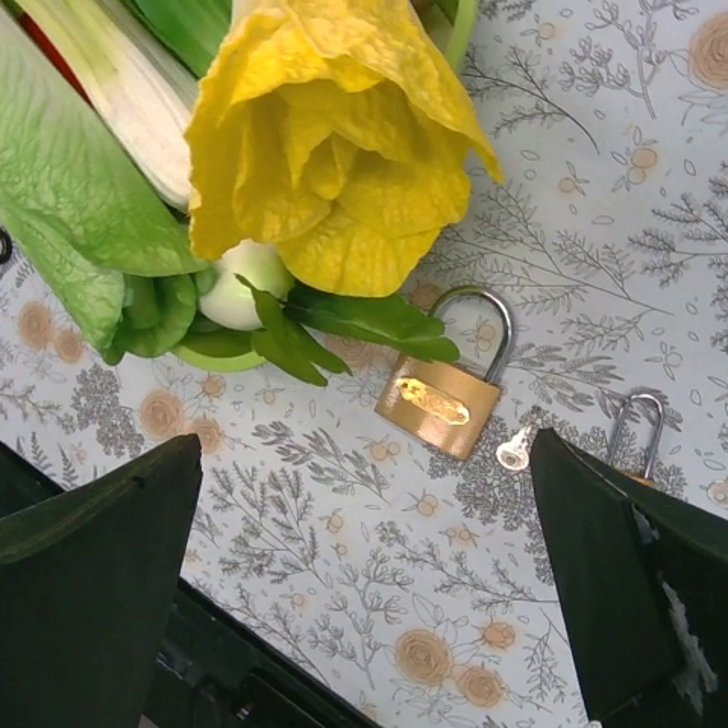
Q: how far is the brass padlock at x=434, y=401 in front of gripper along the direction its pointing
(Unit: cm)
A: 13.9 centimeters
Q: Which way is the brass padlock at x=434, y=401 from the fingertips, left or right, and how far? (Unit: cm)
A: Right by 3.9 centimeters
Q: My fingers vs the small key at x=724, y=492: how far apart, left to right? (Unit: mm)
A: Right by 196 millimeters
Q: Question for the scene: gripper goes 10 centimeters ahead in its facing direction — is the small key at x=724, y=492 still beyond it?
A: No
